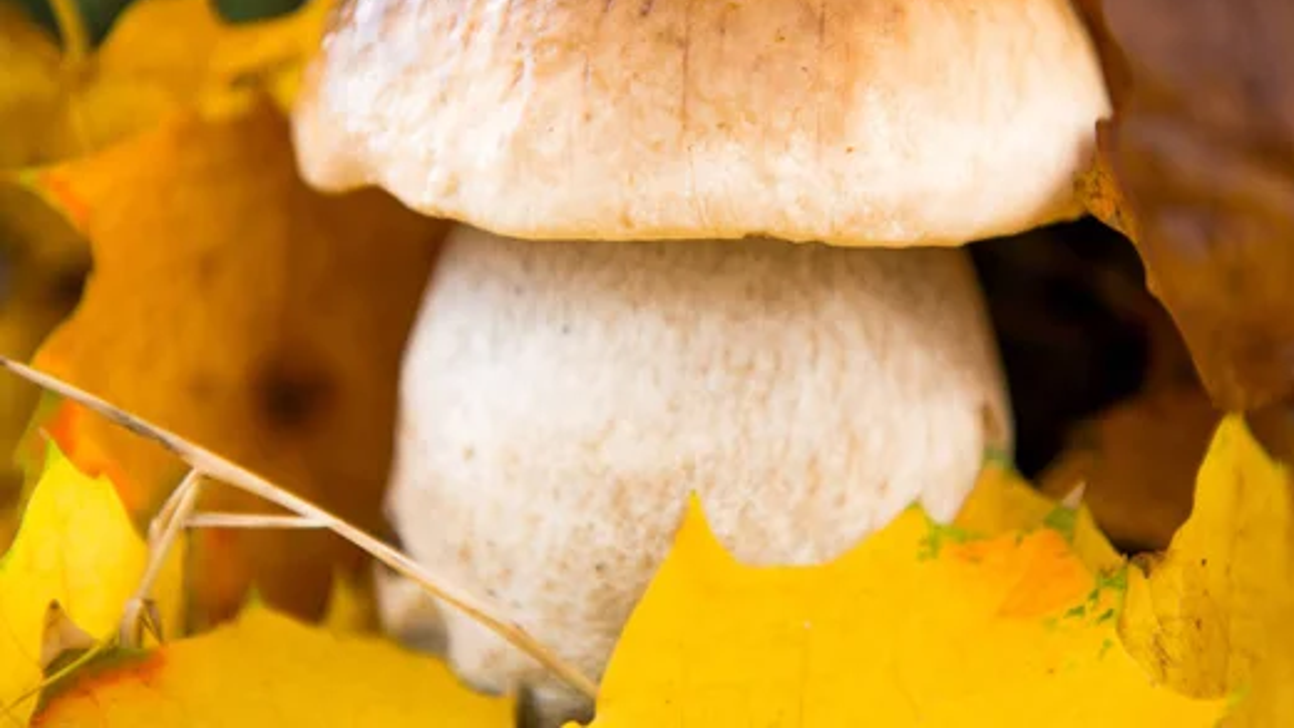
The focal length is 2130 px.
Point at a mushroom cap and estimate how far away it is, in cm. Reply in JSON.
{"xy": [704, 48], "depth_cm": 21.2}
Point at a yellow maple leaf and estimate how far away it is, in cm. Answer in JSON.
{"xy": [239, 334], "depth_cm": 26.6}
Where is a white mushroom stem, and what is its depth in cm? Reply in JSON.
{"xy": [674, 416], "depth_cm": 23.2}
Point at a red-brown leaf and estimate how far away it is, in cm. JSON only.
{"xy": [1245, 132], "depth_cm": 27.9}
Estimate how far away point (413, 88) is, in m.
0.220
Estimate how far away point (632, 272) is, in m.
0.238
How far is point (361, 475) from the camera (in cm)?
28.2
